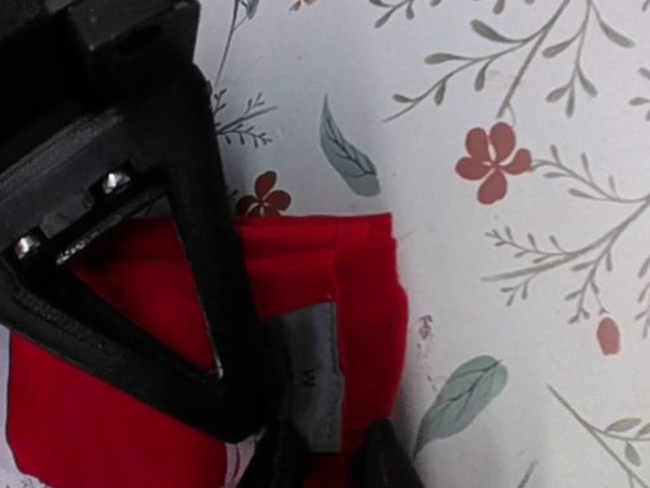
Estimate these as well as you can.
For someone facing the lens head-on, which arm, left or right, would have to reach across their body to touch the flower-printed table cover located at (478, 74)?
=> Right.
After a pan to centre the red cloth located at (87, 439) that goes twice as far as needed, on which side of centre does the red cloth located at (87, 439) end up, right or left?
=> Right.
